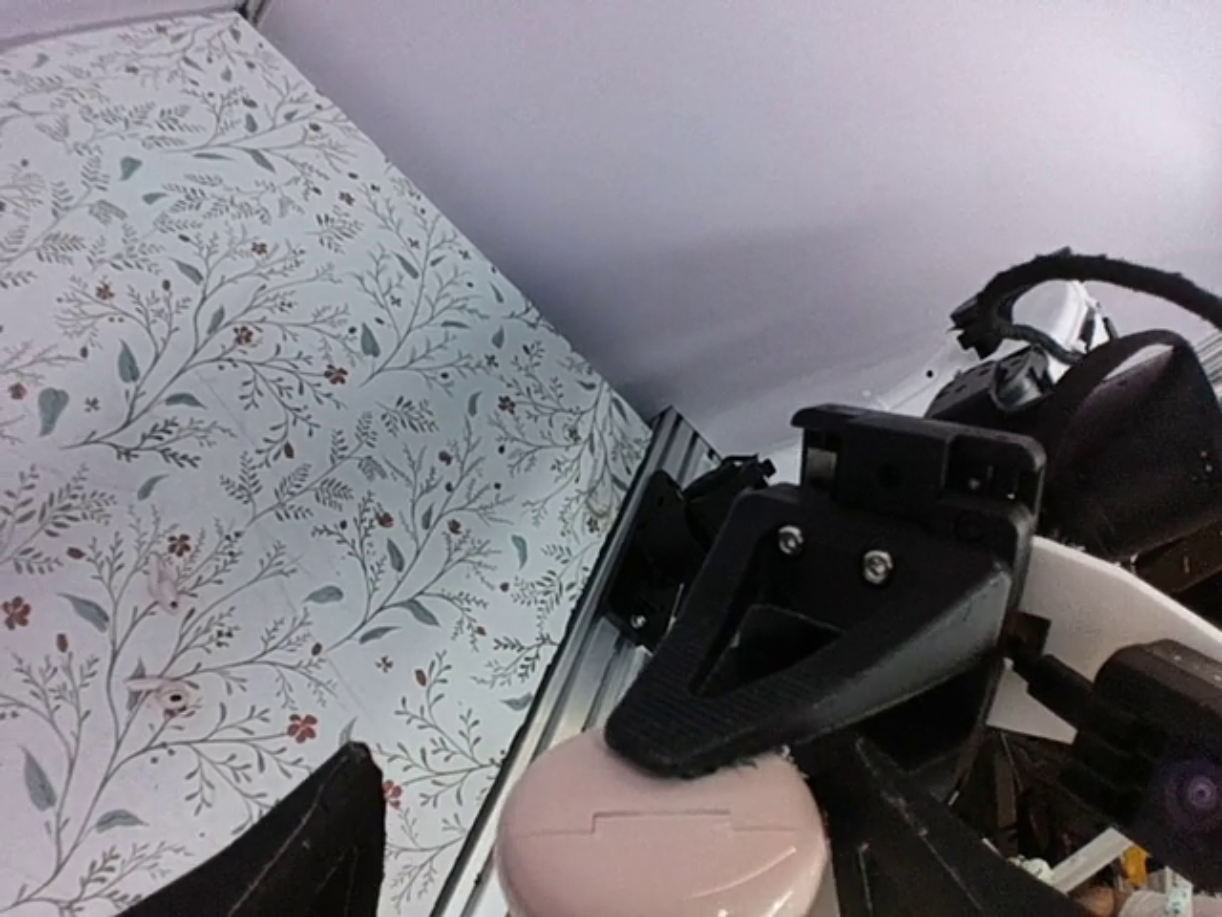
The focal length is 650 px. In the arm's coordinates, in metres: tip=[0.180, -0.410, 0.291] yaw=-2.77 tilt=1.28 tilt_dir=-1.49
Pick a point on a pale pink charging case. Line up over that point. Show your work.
Pale pink charging case: at (600, 839)
Spot straight below the gripper: (607, 779)
Error right in the picture ≈ -0.009 m
Error up in the picture ≈ -0.012 m
Picture right, in the arm's axes = (cos(yaw), sin(yaw)) = (cos(-2.77), sin(-2.77)) = (-0.932, -0.363)
Picture up, in the arm's axes = (-sin(yaw), cos(yaw)) = (0.363, -0.932)
Move = error right · picture right + error up · picture up = -0.009 · (-0.932, -0.363) + (-0.012) · (0.363, -0.932) = (0.004, 0.014) m
Goal = tip + move = (0.180, -0.410) + (0.004, 0.014) = (0.184, -0.396) m
Length of the move = √(0.004² + 0.014²) = 0.015 m
Already lined up (within 0.02 m)? 0.015 < 0.02, so yes
